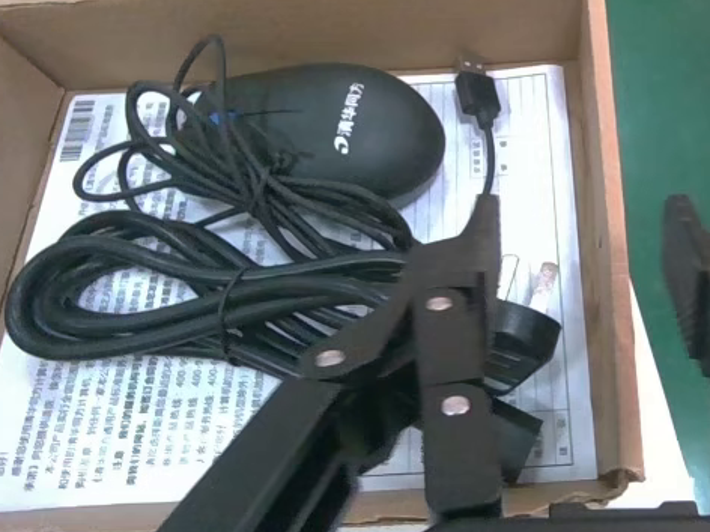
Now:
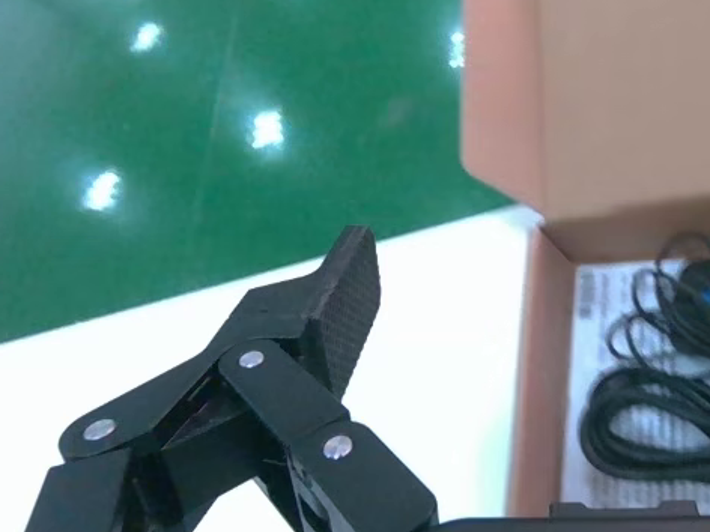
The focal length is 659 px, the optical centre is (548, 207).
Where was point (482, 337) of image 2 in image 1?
out of view
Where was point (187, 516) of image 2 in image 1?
on the gripper
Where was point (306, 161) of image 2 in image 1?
out of view
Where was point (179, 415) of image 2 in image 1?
on the gripper
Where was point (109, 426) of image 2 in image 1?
on the gripper
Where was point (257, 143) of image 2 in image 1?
out of view
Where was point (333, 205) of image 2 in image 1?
out of view
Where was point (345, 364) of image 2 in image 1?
out of view
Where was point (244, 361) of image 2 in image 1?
on the gripper
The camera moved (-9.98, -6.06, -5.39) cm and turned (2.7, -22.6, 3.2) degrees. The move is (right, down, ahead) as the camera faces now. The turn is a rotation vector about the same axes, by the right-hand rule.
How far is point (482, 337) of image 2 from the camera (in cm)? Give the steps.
Same point in image 1: out of view, so can't triangulate
Depth by eye ≈ 40.3 cm
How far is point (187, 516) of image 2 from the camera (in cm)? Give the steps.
Same point in image 1: it moves with the camera, so can't triangulate
Depth by eye ≈ 9.7 cm
